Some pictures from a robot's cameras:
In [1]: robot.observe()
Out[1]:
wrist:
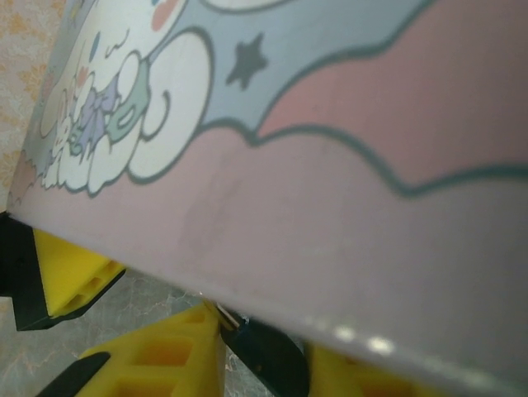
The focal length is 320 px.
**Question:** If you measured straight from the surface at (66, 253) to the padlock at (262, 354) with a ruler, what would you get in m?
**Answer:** 0.124 m

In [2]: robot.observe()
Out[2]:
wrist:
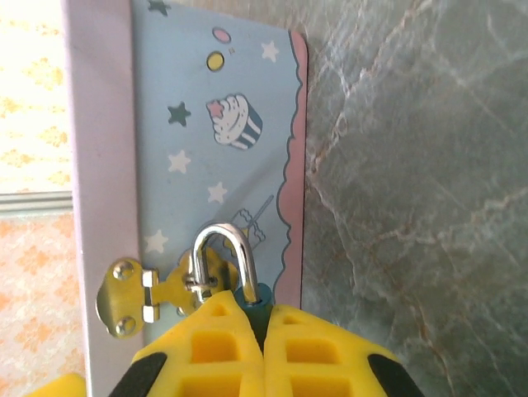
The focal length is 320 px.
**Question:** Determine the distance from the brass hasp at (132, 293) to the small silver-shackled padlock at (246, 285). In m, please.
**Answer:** 0.033 m

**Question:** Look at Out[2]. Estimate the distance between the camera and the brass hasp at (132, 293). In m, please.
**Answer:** 0.090 m

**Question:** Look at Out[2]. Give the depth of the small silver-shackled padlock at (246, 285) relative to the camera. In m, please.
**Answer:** 0.086 m

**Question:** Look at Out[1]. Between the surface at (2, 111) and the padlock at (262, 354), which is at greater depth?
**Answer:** the surface at (2, 111)

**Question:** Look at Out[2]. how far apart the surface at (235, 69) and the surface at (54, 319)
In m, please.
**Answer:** 0.704 m

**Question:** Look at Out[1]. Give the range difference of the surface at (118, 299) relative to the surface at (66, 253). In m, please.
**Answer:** 0.048 m

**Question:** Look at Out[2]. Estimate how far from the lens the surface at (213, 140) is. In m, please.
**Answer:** 0.097 m

